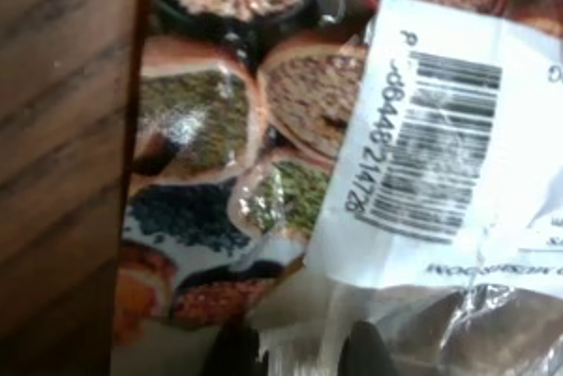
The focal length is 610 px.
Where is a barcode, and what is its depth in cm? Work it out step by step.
Position in the image: (421, 202)
Edge pixels: (411, 235), (461, 61)
Apparent size = sqrt((461 - 411)**2 + (235 - 61)**2) = 181 px
Real size ~ 2.6 cm
Depth = focal length * real size / apparent size = 610 * 2.6 / 181 = 8.8 cm
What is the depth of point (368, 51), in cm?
7.7
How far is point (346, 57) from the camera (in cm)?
7.6
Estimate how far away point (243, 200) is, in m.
0.078
